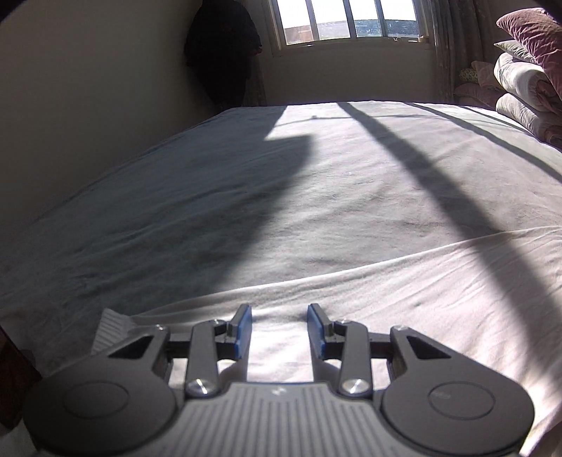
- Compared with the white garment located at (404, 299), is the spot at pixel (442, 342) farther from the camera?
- no
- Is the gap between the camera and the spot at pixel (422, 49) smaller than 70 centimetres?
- no
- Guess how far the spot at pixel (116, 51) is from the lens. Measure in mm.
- 1095 millimetres
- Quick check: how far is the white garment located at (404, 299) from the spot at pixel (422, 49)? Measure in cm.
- 247 centimetres
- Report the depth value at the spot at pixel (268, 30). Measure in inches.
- 71 inches
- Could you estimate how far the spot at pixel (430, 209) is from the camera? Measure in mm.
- 247 millimetres
